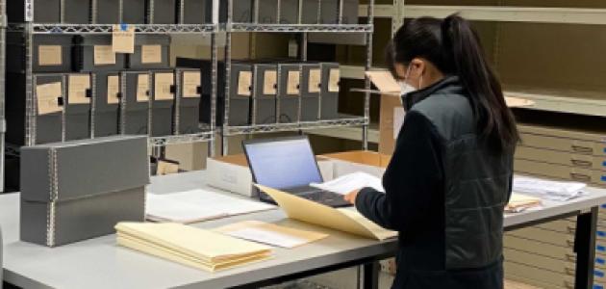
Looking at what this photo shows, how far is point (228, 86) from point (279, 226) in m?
1.88

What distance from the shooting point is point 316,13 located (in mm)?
4352

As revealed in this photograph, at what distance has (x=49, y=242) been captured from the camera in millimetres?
1921

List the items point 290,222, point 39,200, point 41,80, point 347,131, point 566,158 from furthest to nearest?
point 347,131 → point 566,158 → point 41,80 → point 290,222 → point 39,200

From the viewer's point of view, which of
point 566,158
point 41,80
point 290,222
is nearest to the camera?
point 290,222

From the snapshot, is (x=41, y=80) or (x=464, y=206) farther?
(x=41, y=80)

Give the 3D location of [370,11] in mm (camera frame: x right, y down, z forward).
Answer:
(364, -716, 4594)

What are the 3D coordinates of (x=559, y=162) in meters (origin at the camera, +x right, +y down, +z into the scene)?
(1.24, 0.09, 4.13)

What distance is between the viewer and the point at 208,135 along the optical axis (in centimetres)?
392

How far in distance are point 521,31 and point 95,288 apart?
403 centimetres

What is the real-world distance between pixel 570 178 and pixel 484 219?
2.27 m

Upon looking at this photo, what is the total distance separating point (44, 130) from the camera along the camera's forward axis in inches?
129

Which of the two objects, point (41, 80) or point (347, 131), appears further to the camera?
point (347, 131)

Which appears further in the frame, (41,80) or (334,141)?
(334,141)

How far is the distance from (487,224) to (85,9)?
2022 mm

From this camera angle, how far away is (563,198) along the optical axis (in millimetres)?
2701

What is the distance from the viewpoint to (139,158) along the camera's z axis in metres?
2.10

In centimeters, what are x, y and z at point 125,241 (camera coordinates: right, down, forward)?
(-40, 22, 194)

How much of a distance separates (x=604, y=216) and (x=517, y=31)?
1.55 m

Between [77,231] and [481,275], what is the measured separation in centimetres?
95

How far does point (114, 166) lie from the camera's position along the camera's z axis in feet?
6.66

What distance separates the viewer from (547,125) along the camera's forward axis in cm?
443

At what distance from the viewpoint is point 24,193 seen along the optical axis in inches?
77.0
